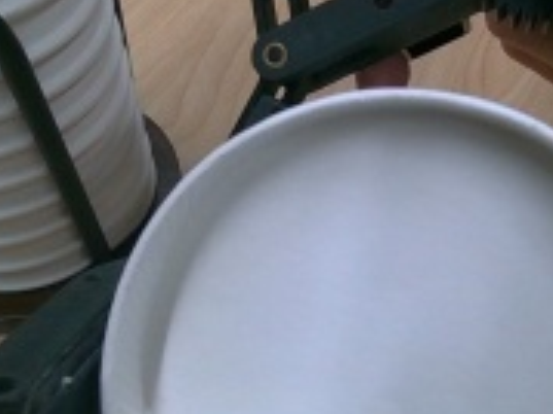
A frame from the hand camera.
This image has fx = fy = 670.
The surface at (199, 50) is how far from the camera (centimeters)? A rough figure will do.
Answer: 33 centimeters
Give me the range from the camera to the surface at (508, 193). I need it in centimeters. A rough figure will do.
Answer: 7 centimeters
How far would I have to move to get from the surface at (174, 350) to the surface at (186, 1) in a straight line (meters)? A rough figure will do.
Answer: 0.29 meters
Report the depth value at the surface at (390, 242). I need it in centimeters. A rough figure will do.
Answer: 8 centimeters
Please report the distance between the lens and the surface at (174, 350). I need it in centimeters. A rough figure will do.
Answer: 8 centimeters
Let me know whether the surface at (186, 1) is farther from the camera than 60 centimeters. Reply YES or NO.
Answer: NO
